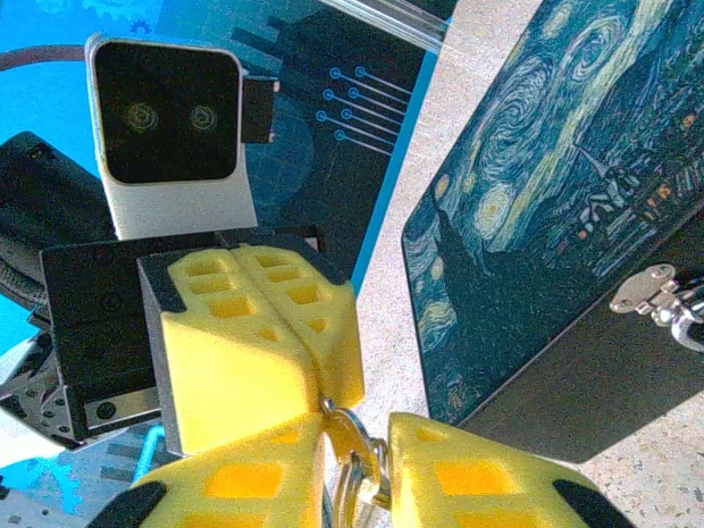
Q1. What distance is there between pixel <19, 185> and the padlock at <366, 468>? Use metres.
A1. 0.189 metres.

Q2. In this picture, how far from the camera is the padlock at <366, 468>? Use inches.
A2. 3.3 inches.

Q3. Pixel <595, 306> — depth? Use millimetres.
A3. 153 millimetres.

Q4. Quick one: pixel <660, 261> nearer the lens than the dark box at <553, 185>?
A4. Yes.

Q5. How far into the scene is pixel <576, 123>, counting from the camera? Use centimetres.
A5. 19.0 centimetres.

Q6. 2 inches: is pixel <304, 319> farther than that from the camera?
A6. Yes.

